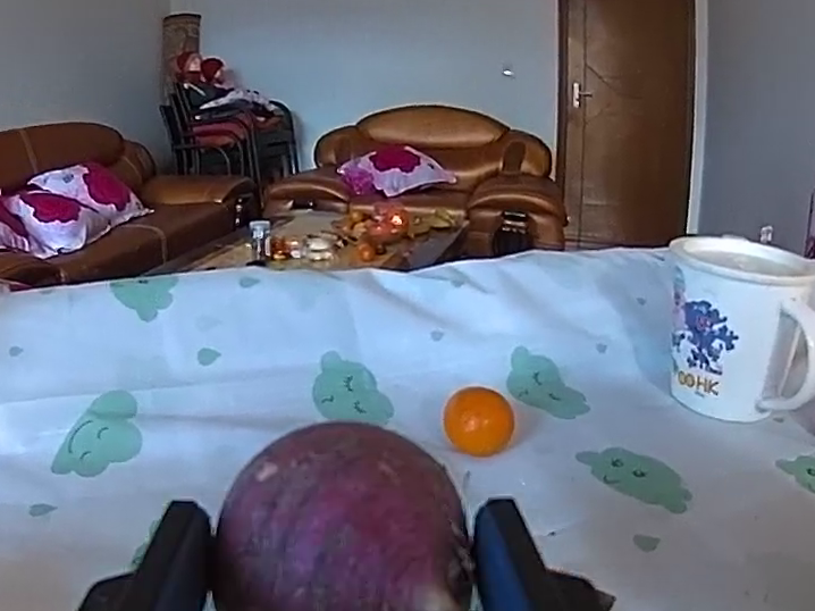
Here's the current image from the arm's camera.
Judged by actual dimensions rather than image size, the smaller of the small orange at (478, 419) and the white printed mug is the small orange.
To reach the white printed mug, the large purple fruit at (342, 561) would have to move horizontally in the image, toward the right.
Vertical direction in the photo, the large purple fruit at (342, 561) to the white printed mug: up.
